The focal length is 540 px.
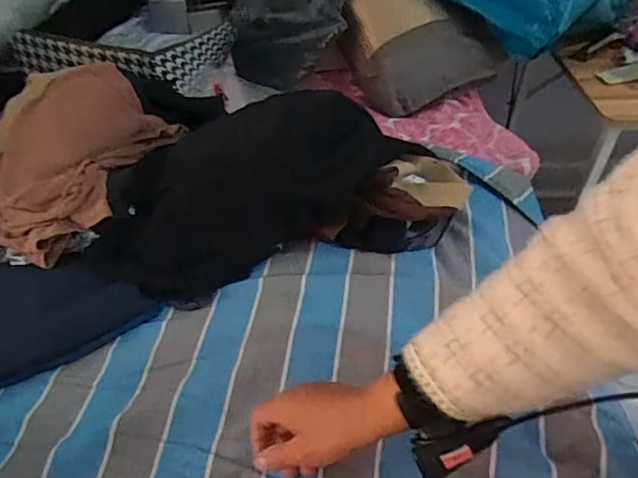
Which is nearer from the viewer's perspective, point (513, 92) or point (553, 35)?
point (553, 35)

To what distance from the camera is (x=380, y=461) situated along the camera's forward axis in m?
0.519

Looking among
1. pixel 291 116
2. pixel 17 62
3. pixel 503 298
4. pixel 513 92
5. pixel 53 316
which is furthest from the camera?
pixel 513 92

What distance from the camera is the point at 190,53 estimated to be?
36.34 inches

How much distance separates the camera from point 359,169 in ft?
2.140

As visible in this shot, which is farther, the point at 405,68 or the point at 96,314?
the point at 405,68

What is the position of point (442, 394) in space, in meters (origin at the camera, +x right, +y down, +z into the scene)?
(0.094, 0.119, 0.422)

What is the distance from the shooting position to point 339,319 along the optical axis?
636 millimetres

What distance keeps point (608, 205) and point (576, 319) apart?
0.081m

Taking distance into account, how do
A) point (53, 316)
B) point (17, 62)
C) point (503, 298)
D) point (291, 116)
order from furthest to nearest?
point (17, 62) > point (291, 116) > point (53, 316) > point (503, 298)

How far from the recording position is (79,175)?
0.650 m

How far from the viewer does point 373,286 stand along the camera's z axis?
67.0cm

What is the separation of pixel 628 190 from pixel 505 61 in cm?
65.8

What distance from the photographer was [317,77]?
101.0 centimetres

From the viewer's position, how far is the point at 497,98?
56.16 inches

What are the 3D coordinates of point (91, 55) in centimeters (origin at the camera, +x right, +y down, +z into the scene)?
(-37.6, -30.3, 86.6)

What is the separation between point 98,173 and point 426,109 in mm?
567

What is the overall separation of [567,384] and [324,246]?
0.364m

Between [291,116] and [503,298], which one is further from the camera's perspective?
[291,116]

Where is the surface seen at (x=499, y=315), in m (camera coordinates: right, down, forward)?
(0.132, 0.057, 0.409)

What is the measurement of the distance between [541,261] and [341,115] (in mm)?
359

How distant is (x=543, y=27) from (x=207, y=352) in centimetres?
73.2

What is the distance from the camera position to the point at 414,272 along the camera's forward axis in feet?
2.256
